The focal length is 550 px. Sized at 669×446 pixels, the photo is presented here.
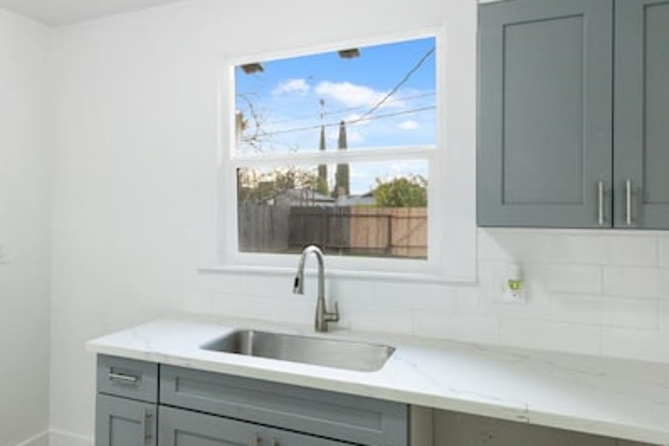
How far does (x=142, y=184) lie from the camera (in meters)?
2.83

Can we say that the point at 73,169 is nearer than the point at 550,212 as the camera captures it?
No

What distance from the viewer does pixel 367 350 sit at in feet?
7.52

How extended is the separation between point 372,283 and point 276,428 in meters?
0.78

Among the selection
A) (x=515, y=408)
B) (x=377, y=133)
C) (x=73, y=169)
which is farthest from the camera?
(x=73, y=169)

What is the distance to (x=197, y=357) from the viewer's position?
2.00 m

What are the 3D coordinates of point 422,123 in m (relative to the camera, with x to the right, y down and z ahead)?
(0.38, -0.44, 2.45)

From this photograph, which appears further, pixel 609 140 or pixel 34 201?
pixel 34 201

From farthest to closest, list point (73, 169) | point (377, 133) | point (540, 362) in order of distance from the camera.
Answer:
point (73, 169), point (377, 133), point (540, 362)

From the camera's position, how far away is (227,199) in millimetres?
2728

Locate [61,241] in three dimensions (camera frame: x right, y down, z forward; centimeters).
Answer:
(-158, 11, 303)

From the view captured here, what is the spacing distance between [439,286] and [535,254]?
39 centimetres

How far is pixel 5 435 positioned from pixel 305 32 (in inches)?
102

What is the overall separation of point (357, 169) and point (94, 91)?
1.57 m

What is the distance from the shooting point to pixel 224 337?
2365 mm

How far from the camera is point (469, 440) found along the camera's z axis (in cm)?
234

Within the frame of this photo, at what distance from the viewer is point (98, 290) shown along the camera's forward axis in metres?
2.95

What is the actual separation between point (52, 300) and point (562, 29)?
288 centimetres

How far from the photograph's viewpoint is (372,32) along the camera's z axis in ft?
7.90

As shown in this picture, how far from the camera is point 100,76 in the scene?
9.52 feet

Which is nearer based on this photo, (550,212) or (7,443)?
(550,212)

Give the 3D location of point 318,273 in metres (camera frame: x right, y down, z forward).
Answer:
(-0.08, 0.22, 2.46)

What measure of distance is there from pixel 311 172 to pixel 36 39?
181cm
